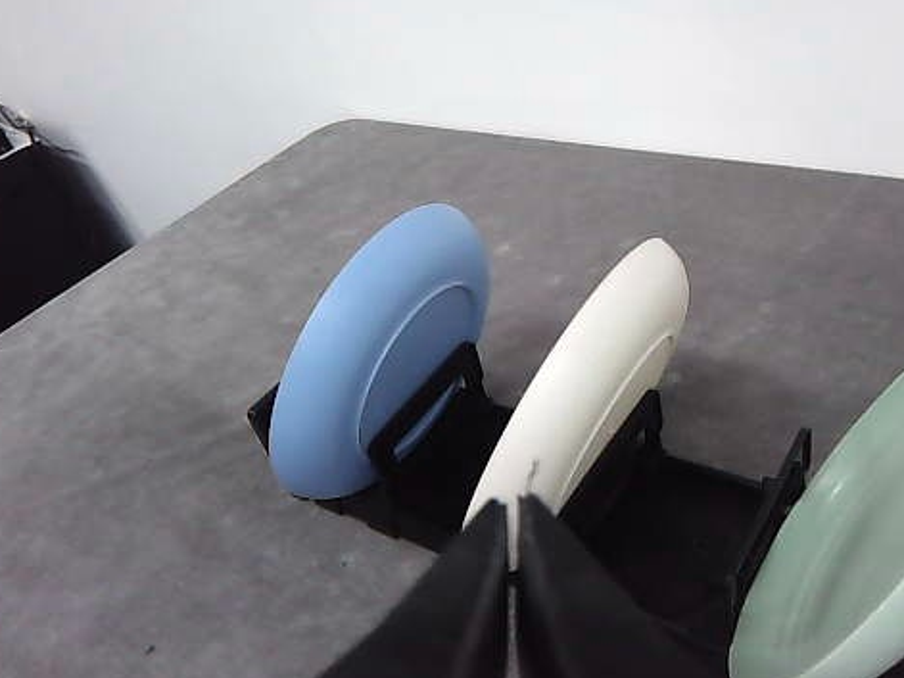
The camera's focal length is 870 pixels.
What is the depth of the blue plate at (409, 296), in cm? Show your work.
Actual span ≈ 18.5 cm
Edges: (280, 481), (468, 222)
Apparent span = √((468 - 280)² + (481 - 222)²) = 320 px
Depth = focal length · actual span / apparent span = 870 · 18.5 / 320 = 50.3 cm
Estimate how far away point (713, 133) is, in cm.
82.7
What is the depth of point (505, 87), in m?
0.942
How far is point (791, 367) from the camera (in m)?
0.591
